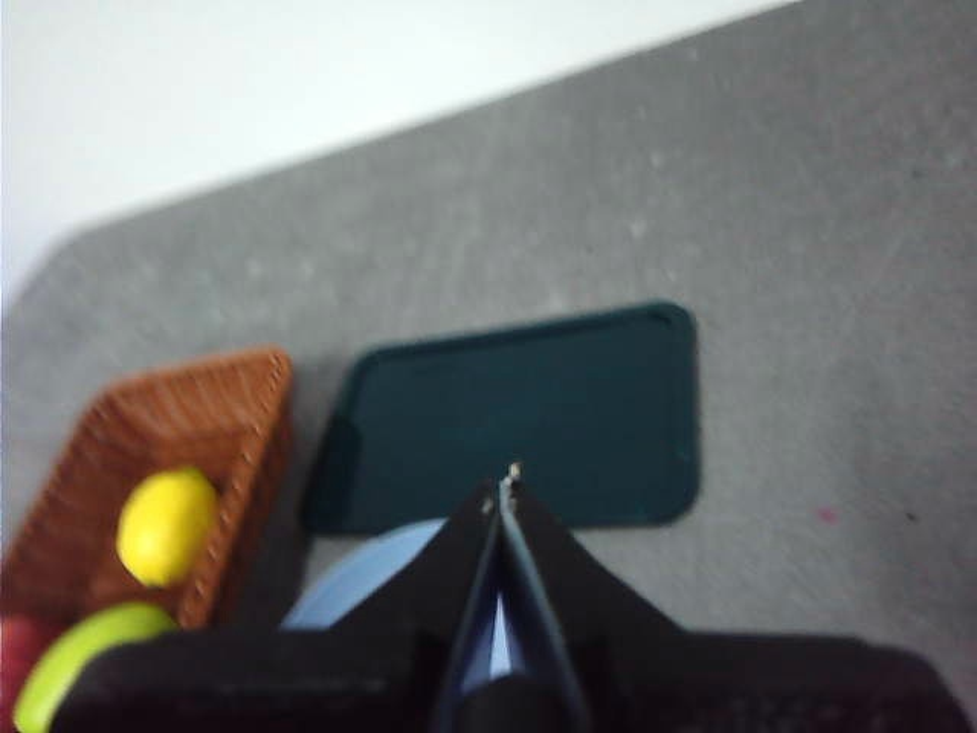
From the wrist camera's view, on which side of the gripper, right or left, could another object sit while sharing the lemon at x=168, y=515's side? left
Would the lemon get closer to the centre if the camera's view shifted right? no
